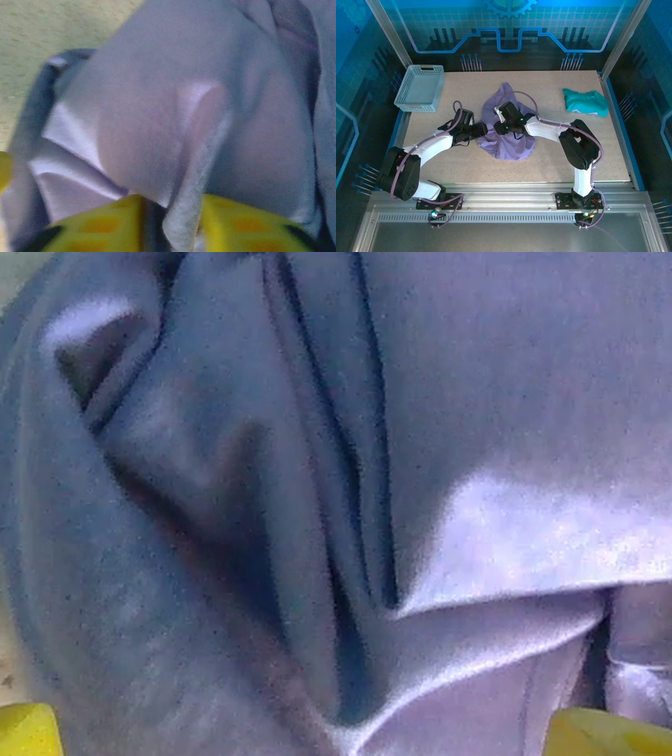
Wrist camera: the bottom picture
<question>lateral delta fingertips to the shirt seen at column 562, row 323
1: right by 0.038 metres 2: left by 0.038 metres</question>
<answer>1</answer>
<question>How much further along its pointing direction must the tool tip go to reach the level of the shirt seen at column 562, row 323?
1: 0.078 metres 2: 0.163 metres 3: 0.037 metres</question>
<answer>3</answer>
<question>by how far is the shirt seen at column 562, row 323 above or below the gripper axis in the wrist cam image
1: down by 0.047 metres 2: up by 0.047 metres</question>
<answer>2</answer>
